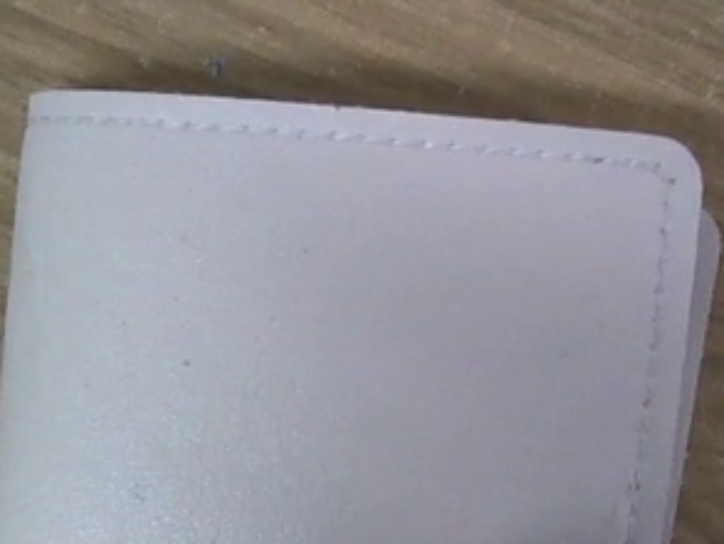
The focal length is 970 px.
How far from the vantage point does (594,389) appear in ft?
0.317

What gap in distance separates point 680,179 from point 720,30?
25 mm

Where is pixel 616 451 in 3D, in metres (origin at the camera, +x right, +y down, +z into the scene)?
(0.026, 0.018, 0.096)

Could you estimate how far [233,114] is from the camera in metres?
0.102

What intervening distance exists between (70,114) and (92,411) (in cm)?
3.1

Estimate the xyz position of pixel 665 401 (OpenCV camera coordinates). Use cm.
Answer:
(3.1, 1.3, 9.7)

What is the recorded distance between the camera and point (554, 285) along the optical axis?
9.8 centimetres

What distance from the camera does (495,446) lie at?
0.321 ft

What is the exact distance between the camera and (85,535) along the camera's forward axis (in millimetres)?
103

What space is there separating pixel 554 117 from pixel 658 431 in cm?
3.9

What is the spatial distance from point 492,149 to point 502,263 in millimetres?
12

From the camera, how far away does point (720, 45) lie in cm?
11.1

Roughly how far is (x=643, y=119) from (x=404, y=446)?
0.157ft

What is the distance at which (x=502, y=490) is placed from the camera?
0.320ft

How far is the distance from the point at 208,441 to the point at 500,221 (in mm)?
38

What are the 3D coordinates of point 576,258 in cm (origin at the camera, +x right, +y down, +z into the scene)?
(2.2, -0.1, 9.7)

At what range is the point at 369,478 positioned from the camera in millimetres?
99

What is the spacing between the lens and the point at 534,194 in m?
0.098
